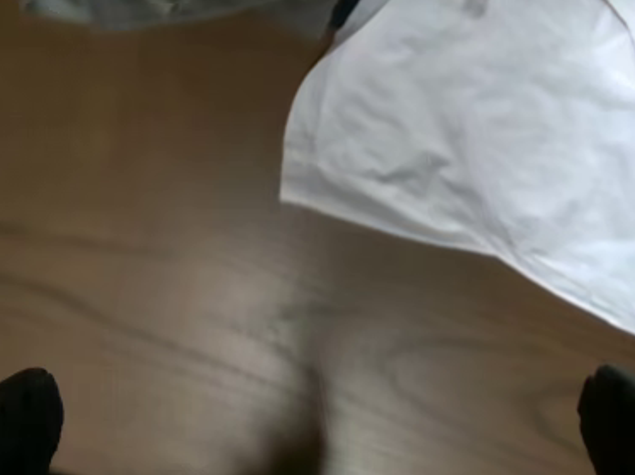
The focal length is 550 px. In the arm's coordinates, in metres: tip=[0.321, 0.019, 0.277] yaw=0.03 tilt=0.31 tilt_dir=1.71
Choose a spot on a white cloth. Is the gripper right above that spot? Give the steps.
White cloth: pixel (579, 116)
Going straight down, the gripper lands at: (335, 189)
Error right in the picture ≈ 0.162 m
Error up in the picture ≈ 0.052 m
Picture right, in the arm's axes = (cos(yaw), sin(yaw)) = (cos(0.03), sin(0.03)) = (1.000, 0.030)
Picture up, in the arm's axes = (-sin(yaw), cos(yaw)) = (-0.030, 1.000)
Move = error right × picture right + error up × picture up = 0.162 × (1.000, 0.030) + 0.052 × (-0.030, 1.000) = (0.160, 0.057) m
Target = tip + move = (0.321, 0.019) + (0.160, 0.057) = (0.481, 0.076) m
Distance to move = √(0.160² + 0.057²) = 0.170 m
Lined up (within 0.02 m)? 0.170 ≥ 0.02, so no
